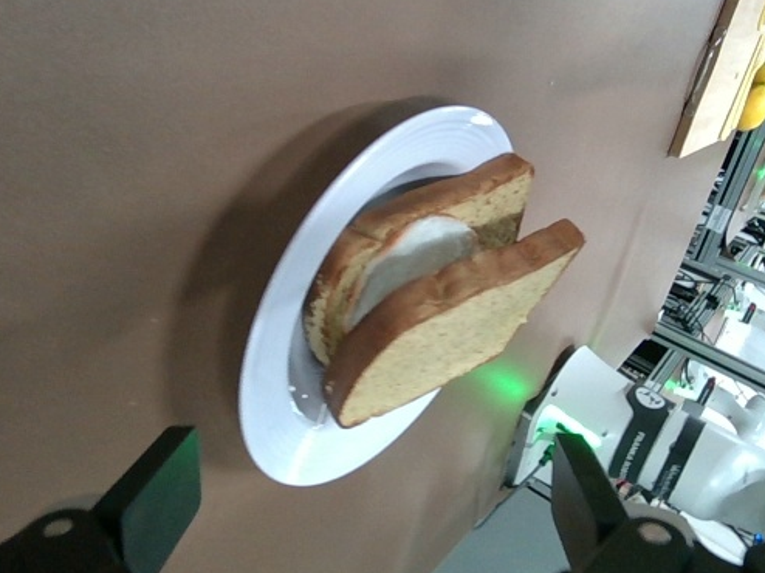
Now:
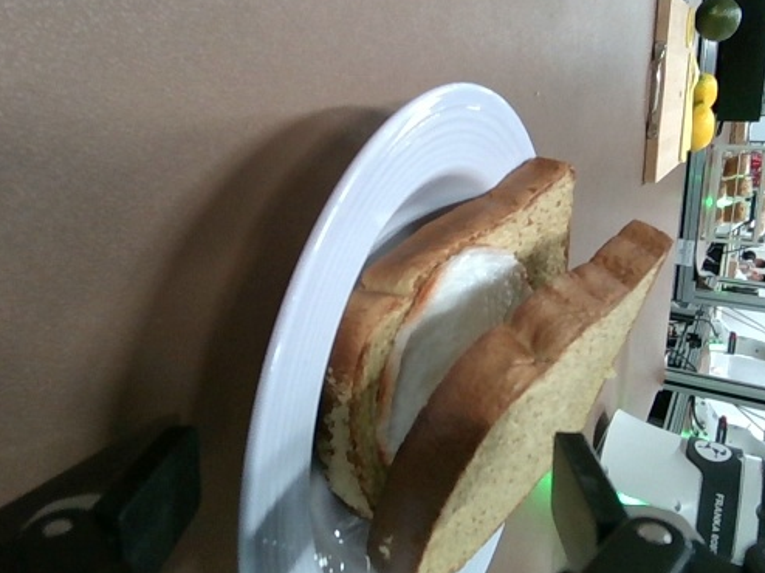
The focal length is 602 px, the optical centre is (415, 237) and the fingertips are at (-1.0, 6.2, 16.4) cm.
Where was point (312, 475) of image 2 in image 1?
[296, 336]
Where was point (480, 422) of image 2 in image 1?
[393, 330]
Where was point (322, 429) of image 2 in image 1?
[308, 310]
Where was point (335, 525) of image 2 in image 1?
[307, 369]
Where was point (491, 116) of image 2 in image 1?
[474, 126]
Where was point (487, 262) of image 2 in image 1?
[443, 227]
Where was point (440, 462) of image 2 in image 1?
[367, 347]
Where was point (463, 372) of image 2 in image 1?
[393, 299]
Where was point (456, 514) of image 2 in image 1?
[373, 379]
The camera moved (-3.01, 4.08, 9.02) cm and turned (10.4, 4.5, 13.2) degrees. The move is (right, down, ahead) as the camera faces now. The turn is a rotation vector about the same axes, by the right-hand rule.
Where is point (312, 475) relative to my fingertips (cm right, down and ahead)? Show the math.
Match in image 1: (296, 336)
Lens distortion: small
Corrected for the turn = (296, 336) rotated by (-10.4, -4.5, -13.2) degrees = (280, 488)
Shift in x = 280 − 312 = -32 px
Pixels from centre = 280 − 415 = -135 px
Depth = (focal length × move right − pixels from centre × move ahead) ÷ shift = (602 × (-3.01) − (-135) × 9.02) ÷ (-32) = (-1812.02 − (-1217.7)) ÷ (-32) = -594.32 ÷ (-32) = 18.6 cm
Right of the camera = (x − centre x) × depth ÷ focal length = (312 − 415) × 18.6 ÷ 602 = -3.2 cm
Down from the camera = (y − centre y) × depth ÷ focal length = (475 − 237) × 18.6 ÷ 602 = 7.4 cm
From the fingertips = (right, down, depth) − fingertips = (-3.2, 7.4, 18.6) − (-1.0, 6.2, 16.4) = (-2.2, 1.2, 2.2) cm
Between the fingers? no
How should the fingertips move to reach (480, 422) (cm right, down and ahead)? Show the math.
Match in image 1: (393, 330)
Lens distortion: small
Corrected for the turn = (393, 330) rotated by (-10.4, -4.5, -13.2) degrees = (380, 455)
Shift in x = 380 − 480 = -100 px
Pixels from centre = 380 − 415 = -35 px
Depth = (focal length × move right − pixels from centre × move ahead) ÷ shift = (602 × (-3.01) − (-35) × 9.02) ÷ (-100) = (-1812.02 − (-315.7)) ÷ (-100) = -1496.32 ÷ (-100) = 15.0 cm
Right of the camera = (x − centre x) × depth ÷ focal length = (480 − 415) × 15.0 ÷ 602 = 1.6 cm
Down from the camera = (y − centre y) × depth ÷ focal length = (422 − 237) × 15.0 ÷ 602 = 4.6 cm
From the fingertips = (right, down, depth) − fingertips = (1.6, 4.6, 15.0) − (-1.0, 6.2, 16.4) = (2.6, -1.6, -1.4) cm
Between the fingers? maybe
